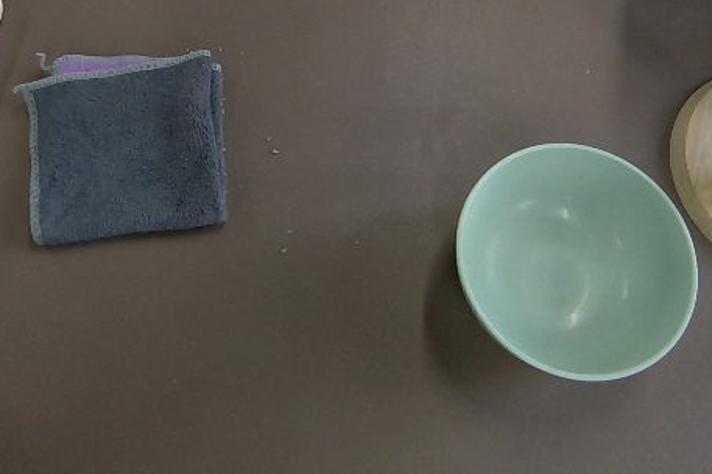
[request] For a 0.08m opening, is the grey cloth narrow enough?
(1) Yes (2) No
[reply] (2) No
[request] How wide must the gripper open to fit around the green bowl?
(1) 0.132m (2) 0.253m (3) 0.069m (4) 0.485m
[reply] (1) 0.132m
